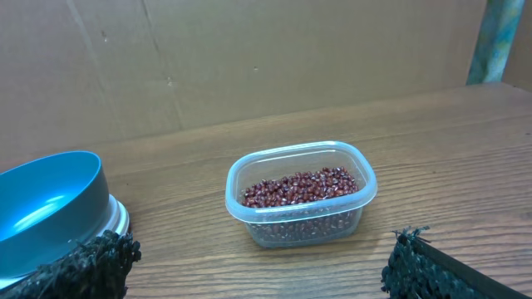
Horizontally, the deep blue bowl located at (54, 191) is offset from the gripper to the left.
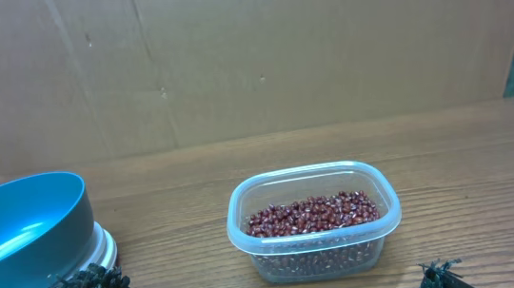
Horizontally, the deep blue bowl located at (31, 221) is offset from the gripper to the left.
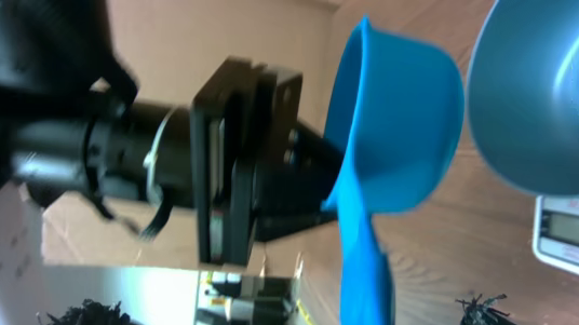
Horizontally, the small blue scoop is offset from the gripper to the right.
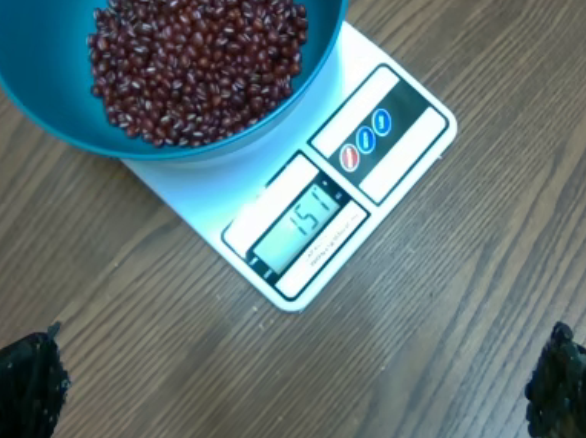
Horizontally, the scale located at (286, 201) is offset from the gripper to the left.
